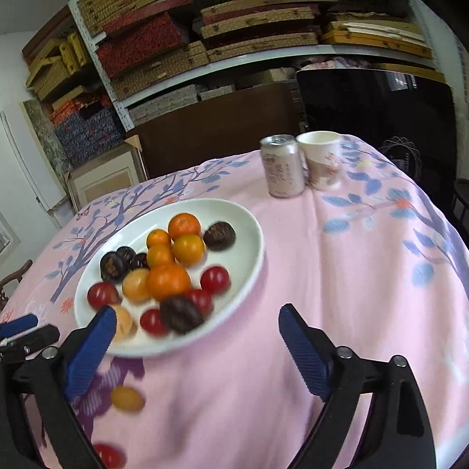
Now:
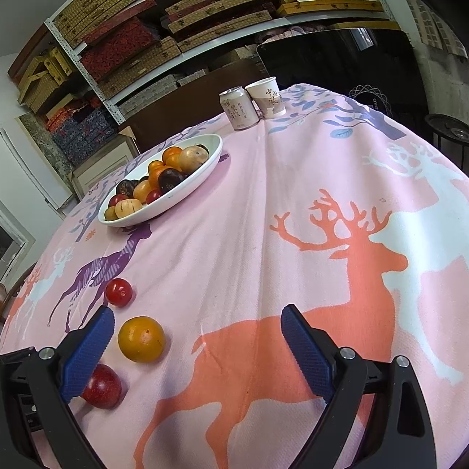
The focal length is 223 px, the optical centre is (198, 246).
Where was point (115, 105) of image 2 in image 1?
[126, 108]
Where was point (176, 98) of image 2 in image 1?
[194, 113]
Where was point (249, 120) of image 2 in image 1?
[294, 188]
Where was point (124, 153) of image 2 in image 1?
[126, 164]
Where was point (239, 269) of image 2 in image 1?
out of view
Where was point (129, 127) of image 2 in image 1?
[136, 136]
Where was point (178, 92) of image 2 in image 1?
[198, 106]
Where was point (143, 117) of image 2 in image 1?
[154, 128]
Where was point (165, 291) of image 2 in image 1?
out of view
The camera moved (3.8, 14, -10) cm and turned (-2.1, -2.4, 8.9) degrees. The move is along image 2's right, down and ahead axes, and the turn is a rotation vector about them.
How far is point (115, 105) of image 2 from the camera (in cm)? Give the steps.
In image 1: (126, 108)
Lens distortion: too large to triangulate
Depth by eye ≈ 111.4 cm
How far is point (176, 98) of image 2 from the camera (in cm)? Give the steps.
In image 1: (194, 113)
Lens distortion: too large to triangulate
Depth by eye ≈ 102.9 cm
